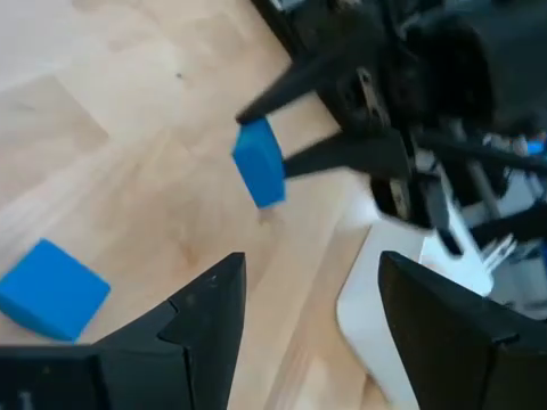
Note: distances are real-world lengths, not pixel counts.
Query: Judging from the image, how far is pixel (x=203, y=117) from pixel (x=295, y=350)?
Result: 19.0 cm.
Query: Judging from the image, how far is pixel (x=213, y=126) from pixel (x=320, y=40)?
Result: 11.8 cm.
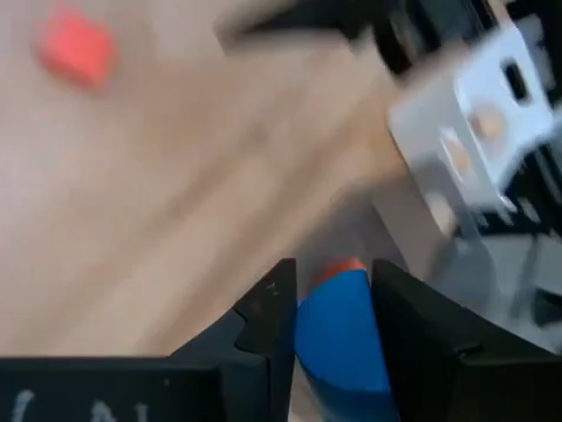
Query: Judging from the image, how far is pixel (x=138, y=347) from pixel (x=57, y=124)?
Result: 13.0 cm.
Query: Judging from the image, how far is pixel (x=368, y=103) from pixel (x=349, y=239)?
Result: 13.7 cm.
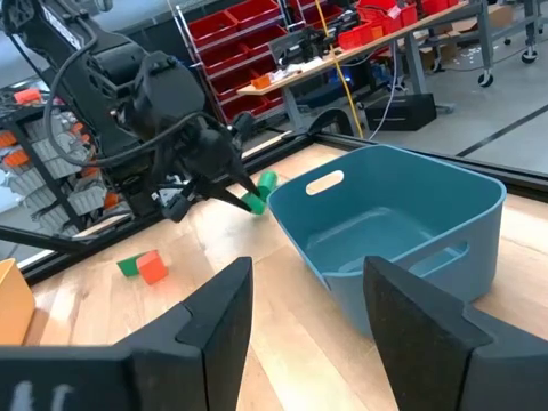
Query: Judging from the image, how far is pixel (x=384, y=104) from pixel (x=534, y=225)?
Result: 306.6 cm.
Query: Judging from the image, how far is pixel (x=482, y=29) from pixel (x=430, y=244)?
Result: 368.4 cm.
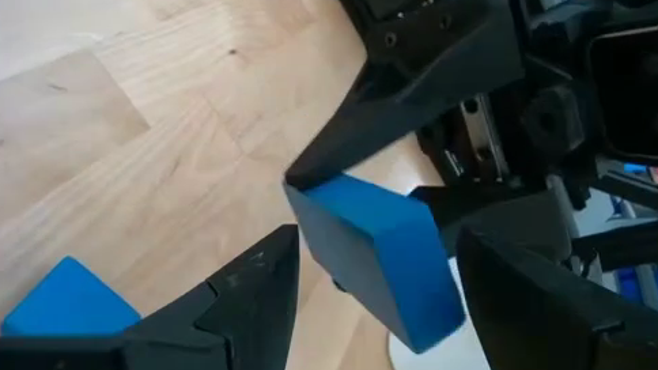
Query: Judging from the image, how far is pixel (x=483, y=34) from pixel (x=204, y=163)?
Result: 16.9 cm.
Query: Judging from the image, how far is pixel (x=449, y=238) from pixel (x=78, y=191)?
Result: 15.5 cm.
